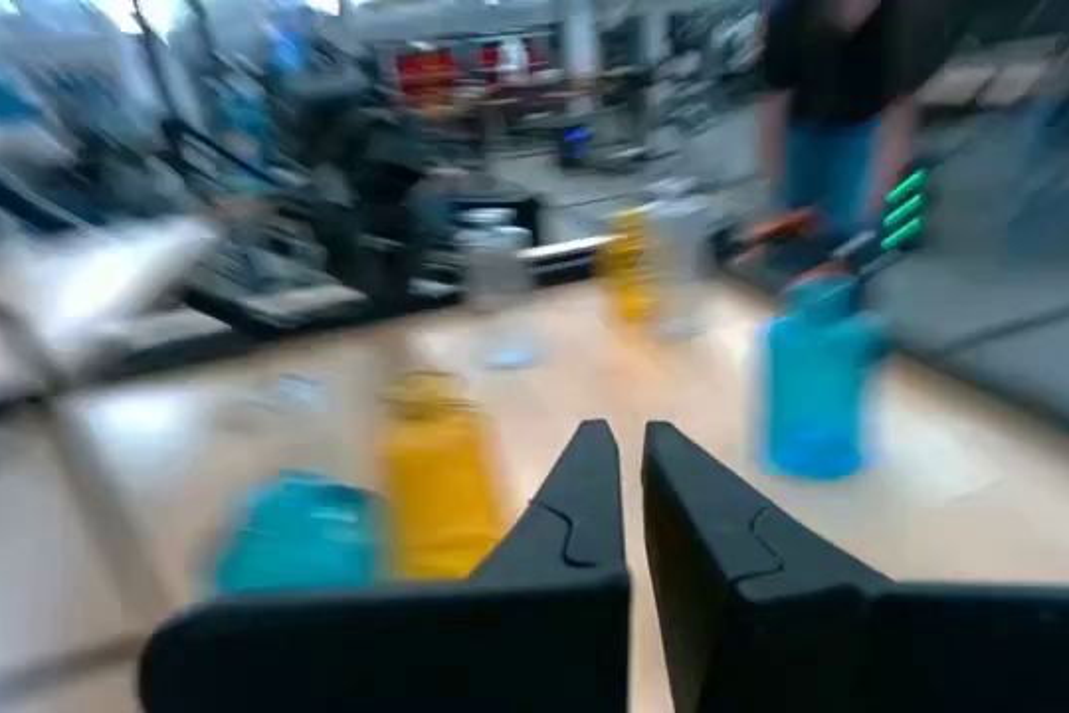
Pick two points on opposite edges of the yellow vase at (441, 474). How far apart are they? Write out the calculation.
Physical span: about 5.2 cm
Edge pixels: (386, 481), (494, 468)
Span in the image = sqrt((494 - 386)^2 + (481 - 468)^2) = 109 px
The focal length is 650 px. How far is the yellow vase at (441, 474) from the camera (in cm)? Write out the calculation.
Depth = focal length * physical span / span in the image = 650 * 5.2 / 109 = 31.0 cm
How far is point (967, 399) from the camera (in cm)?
43.2
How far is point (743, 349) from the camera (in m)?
0.54
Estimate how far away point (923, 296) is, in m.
2.73
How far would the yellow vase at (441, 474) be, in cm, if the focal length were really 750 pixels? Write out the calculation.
Depth = focal length * physical span / span in the image = 750 * 5.2 / 109 = 35.8 cm
